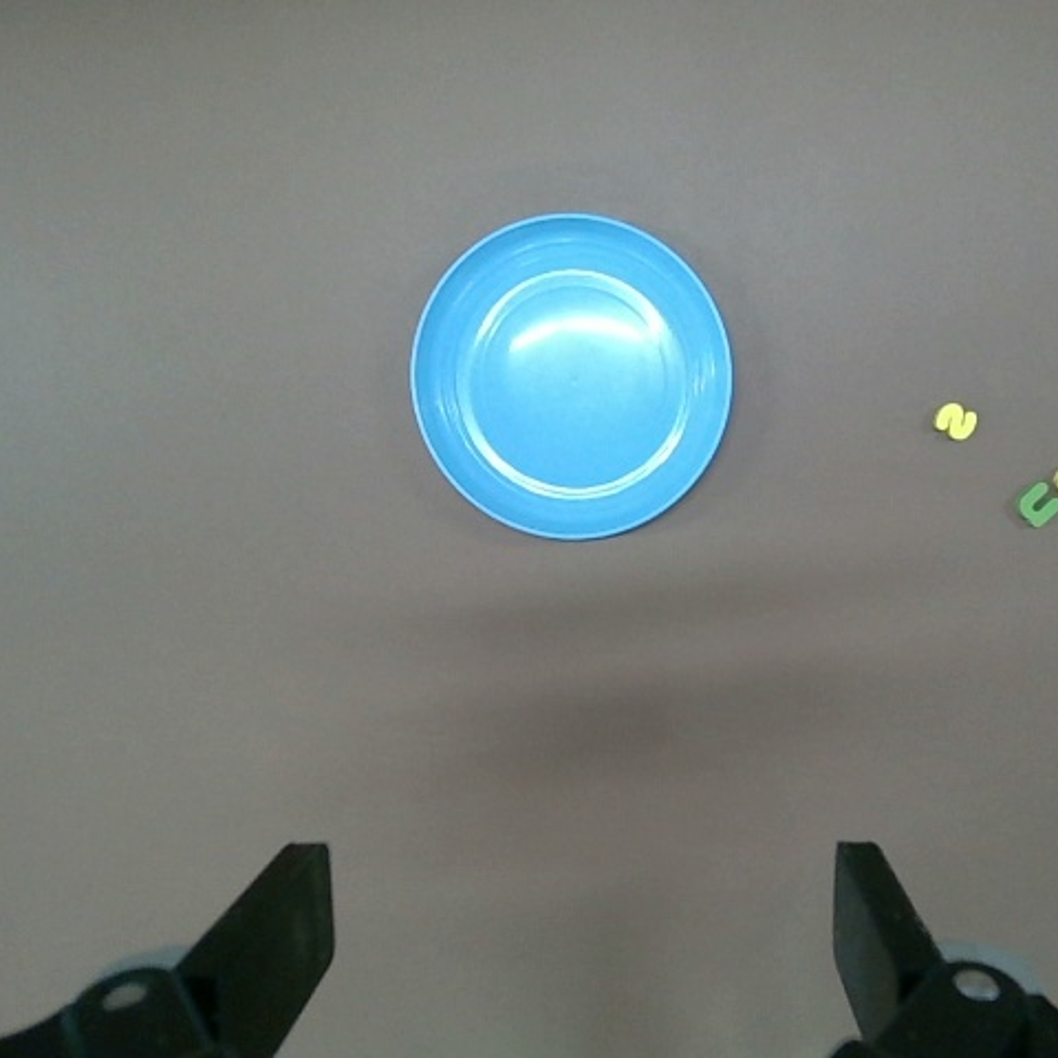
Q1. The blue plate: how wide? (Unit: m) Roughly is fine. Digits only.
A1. 0.20

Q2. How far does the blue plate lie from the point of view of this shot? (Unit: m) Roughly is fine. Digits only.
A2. 0.54

